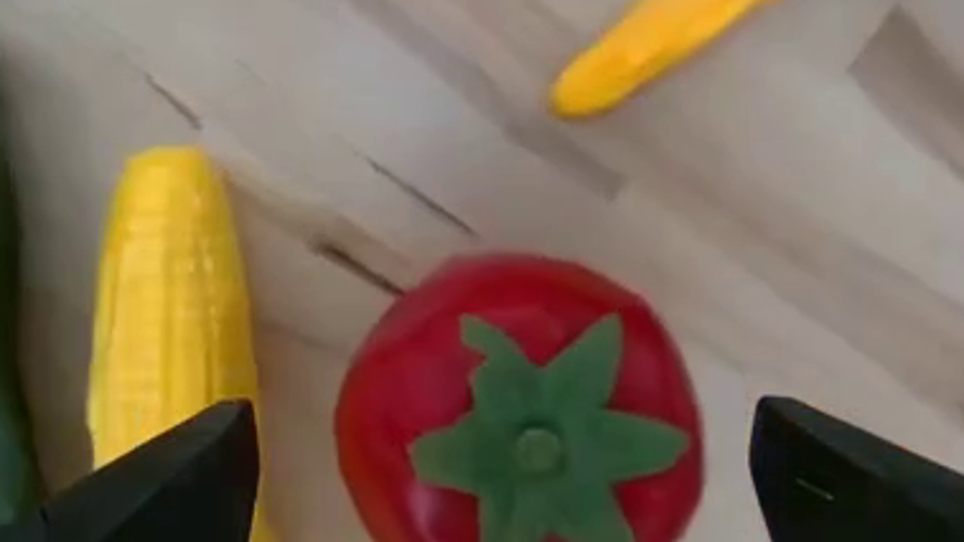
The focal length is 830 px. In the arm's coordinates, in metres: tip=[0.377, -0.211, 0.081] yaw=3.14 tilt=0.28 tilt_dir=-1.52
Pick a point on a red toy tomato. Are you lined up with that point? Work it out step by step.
Red toy tomato: pixel (517, 423)
Spot straight below the gripper: (499, 405)
Offset right in the image ≈ 0.003 m
Offset up in the image ≈ -0.003 m
Image right, in the arm's axes = (cos(yaw), sin(yaw)) = (cos(3.14), sin(3.14)) = (-1.000, 0.002)
Image up, in the arm's axes = (-sin(yaw), cos(yaw)) = (-0.002, -1.000)
Move = offset right × image right + offset up × image up = 0.003 × (-1.000, 0.002) + (-0.003) × (-0.002, -1.000) = (-0.003, 0.003) m
Goal = tip + move = (0.377, -0.211) + (-0.003, 0.003) = (0.374, -0.208) m
Length of the move = √((-0.003)² + 0.003²) = 0.004 m
Lined up (within 0.02 m)? 0.004 < 0.02, so yes
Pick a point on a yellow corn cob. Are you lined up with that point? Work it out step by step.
Yellow corn cob: pixel (174, 357)
Spot straight below the gripper: (499, 405)
Offset right in the image ≈ -0.061 m
Offset up in the image ≈ 0.003 m
Image right, in the arm's axes = (cos(yaw), sin(yaw)) = (cos(3.14), sin(3.14)) = (-1.000, 0.002)
Image up, in the arm's axes = (-sin(yaw), cos(yaw)) = (-0.002, -1.000)
Move = offset right × image right + offset up × image up = -0.061 × (-1.000, 0.002) + 0.003 × (-0.002, -1.000) = (0.061, -0.003) m
Goal = tip + move = (0.377, -0.211) + (0.061, -0.003) = (0.438, -0.214) m
Length of the move = √(0.061² + (-0.003)²) = 0.061 m
Lined up (within 0.02 m)? 0.061 ≥ 0.02, so no
